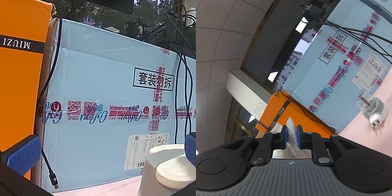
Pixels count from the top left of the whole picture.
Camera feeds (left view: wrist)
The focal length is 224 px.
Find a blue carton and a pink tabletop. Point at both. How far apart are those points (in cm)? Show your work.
Blue carton: at (111, 98), depth: about 41.0 cm
Pink tabletop: at (99, 190), depth: about 38.2 cm
Gap across the image: about 17.3 cm
Depth gap = 41.0 - 38.2 = 2.8 cm
Total distance = sqrt(gap across the image^2 + depth gap^2) = sqrt(17.3^2 + 2.8^2) = 17.5 cm
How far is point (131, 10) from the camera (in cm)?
391.4
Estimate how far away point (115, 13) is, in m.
3.768
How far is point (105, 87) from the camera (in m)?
0.400
